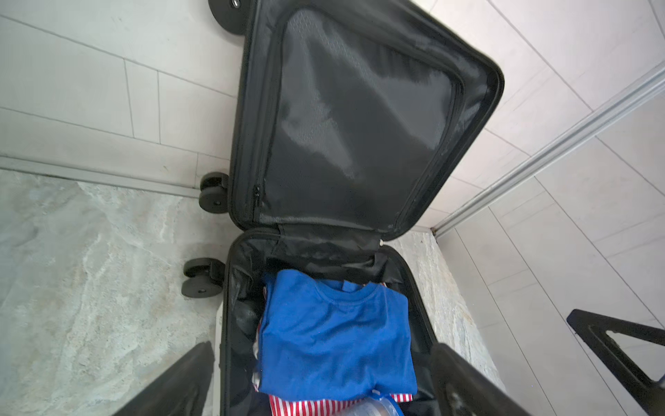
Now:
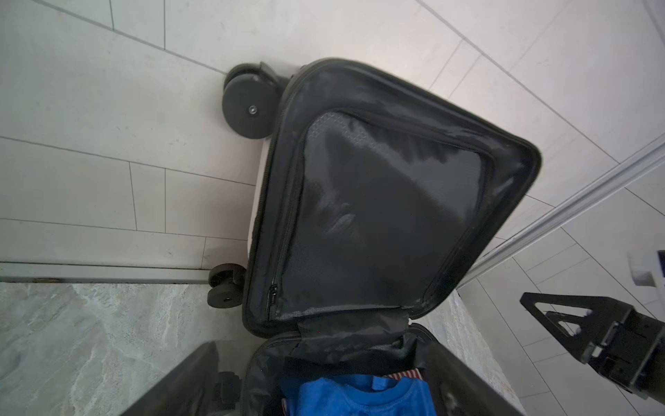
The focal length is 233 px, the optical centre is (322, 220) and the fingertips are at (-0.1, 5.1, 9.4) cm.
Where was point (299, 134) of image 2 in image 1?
[275, 24]
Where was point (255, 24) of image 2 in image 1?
out of view
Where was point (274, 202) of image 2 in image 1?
[254, 96]
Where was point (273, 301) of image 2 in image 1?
[257, 204]
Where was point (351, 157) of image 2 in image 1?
[326, 62]
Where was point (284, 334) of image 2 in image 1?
[265, 229]
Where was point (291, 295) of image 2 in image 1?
[273, 200]
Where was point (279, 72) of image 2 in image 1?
out of view
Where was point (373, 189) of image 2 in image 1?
[347, 99]
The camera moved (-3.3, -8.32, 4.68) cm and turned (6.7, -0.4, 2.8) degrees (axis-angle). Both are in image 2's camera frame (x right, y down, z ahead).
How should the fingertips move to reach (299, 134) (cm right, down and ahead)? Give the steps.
Same point in image 1: (275, 24)
Lens distortion: small, but non-square pixels can throw off triangulation
Depth by eye ≈ 20.9 cm
Right of the camera ≈ -2.1 cm
Down from the camera ≈ -7.3 cm
From the fingertips = (right, down, depth) - fingertips = (-2.1, -7.3, 20.9) - (-0.1, 5.1, 9.4) = (-2.0, -12.4, 11.5) cm
Between the fingers? no
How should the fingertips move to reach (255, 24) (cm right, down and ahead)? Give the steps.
Same point in image 1: out of view, so can't triangulate
Depth by eye ≈ 22.2 cm
Right of the camera ≈ -6.3 cm
Down from the camera ≈ -17.5 cm
From the fingertips = (right, down, depth) - fingertips = (-6.3, -17.5, 22.2) - (-0.1, 5.1, 9.4) = (-6.2, -22.6, 12.8) cm
Between the fingers? no
